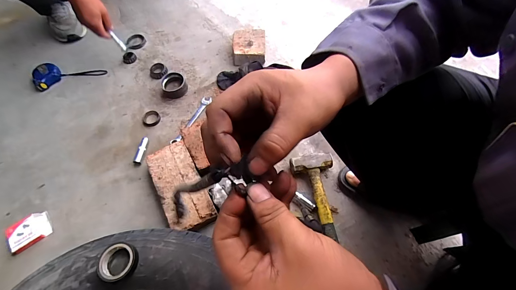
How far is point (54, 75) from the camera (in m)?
0.85
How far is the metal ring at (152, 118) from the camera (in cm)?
79.1
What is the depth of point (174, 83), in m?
0.82
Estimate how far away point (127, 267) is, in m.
0.41
